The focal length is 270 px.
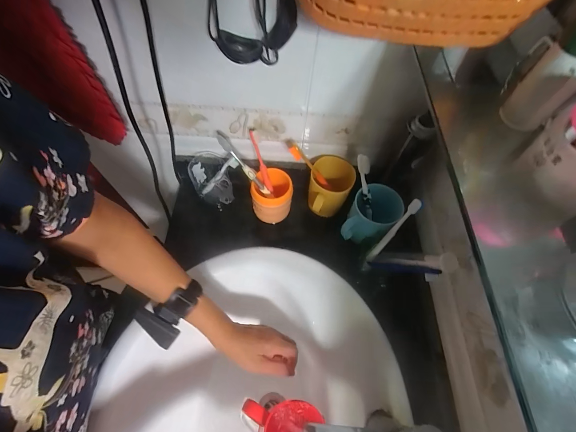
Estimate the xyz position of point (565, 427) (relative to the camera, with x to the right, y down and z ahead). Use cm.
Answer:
(13.2, 10.0, 12.8)

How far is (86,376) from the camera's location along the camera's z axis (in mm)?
282

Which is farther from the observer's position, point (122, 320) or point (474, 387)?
point (122, 320)

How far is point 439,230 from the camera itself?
1.366 ft

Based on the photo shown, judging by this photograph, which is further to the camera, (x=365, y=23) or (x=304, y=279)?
(x=304, y=279)

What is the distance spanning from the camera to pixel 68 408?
25.0 cm

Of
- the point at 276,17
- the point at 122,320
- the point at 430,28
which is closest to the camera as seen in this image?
the point at 430,28

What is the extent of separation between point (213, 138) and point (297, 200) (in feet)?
0.733

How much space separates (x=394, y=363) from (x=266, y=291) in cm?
24.0

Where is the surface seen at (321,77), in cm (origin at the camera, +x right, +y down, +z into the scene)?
(5.6, -23.1, 45.1)

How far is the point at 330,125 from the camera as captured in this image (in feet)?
1.553

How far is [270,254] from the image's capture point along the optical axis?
1.664 feet

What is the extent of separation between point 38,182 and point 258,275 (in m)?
0.360

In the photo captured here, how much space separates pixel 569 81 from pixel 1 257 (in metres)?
0.401

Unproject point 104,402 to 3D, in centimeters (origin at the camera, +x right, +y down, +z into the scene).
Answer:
(-26.5, 26.9, 39.0)

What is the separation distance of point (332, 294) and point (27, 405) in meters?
0.392

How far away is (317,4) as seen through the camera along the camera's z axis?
0.203 m

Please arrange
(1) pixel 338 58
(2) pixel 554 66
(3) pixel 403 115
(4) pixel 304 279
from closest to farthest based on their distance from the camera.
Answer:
(2) pixel 554 66 → (1) pixel 338 58 → (3) pixel 403 115 → (4) pixel 304 279

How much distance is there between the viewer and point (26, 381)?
199 millimetres

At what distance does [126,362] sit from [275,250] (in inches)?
11.53

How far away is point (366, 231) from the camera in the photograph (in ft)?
1.580

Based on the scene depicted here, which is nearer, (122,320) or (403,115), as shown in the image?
(403,115)

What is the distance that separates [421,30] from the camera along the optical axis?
0.209 meters
